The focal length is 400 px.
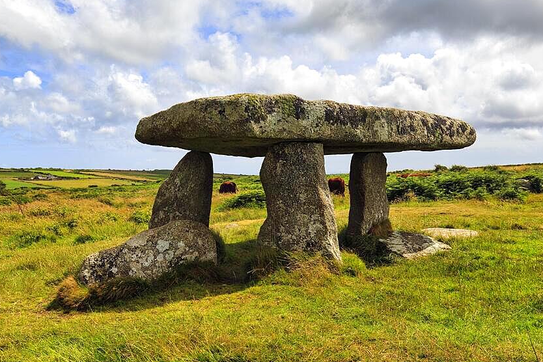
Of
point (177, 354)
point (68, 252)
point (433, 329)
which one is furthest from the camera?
point (68, 252)

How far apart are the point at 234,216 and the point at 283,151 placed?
27.4ft

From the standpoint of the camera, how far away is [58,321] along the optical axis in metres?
5.65

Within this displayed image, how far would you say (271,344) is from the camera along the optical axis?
13.9ft

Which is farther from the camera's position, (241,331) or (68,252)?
(68,252)

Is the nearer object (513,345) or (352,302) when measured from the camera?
(513,345)

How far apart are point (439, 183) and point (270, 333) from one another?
16756 millimetres

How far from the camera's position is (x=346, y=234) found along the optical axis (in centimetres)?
1036

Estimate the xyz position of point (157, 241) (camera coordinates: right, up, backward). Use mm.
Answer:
(-2059, -1101, -7343)

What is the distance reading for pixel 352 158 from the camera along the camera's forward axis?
10.9m

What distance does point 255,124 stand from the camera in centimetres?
701

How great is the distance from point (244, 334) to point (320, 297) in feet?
6.10

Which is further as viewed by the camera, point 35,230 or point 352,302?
point 35,230

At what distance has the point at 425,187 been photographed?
1886cm

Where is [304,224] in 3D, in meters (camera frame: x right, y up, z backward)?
(0.64, -0.84, -7.81)

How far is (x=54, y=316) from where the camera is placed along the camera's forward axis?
5.91 meters

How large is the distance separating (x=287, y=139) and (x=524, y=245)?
18.1 feet

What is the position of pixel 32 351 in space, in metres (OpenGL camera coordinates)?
(-2.66, -1.89, -4.54)

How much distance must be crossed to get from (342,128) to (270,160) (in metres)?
1.58

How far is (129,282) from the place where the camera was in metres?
6.63

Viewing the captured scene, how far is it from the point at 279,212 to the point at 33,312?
4378mm

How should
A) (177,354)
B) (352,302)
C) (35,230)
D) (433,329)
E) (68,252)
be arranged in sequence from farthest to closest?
1. (35,230)
2. (68,252)
3. (352,302)
4. (433,329)
5. (177,354)

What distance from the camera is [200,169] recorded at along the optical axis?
9.47m
